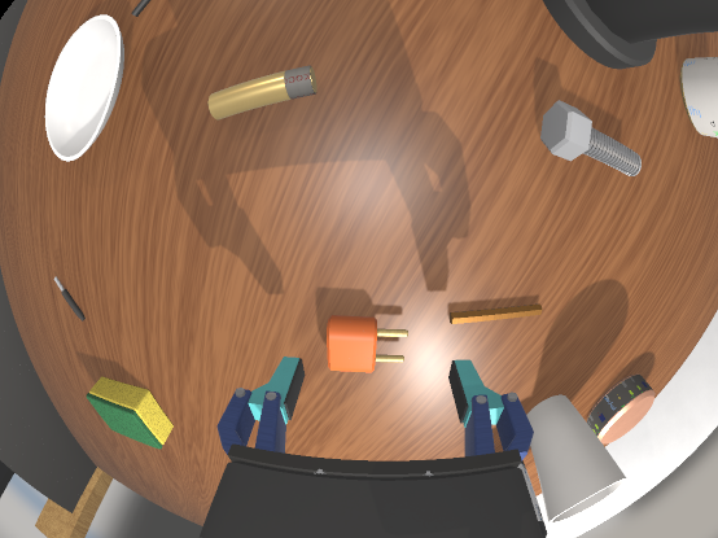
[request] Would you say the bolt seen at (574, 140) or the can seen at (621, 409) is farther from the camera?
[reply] The can
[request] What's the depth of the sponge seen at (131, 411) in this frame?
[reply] 17.7cm
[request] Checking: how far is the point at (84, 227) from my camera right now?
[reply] 14.2cm
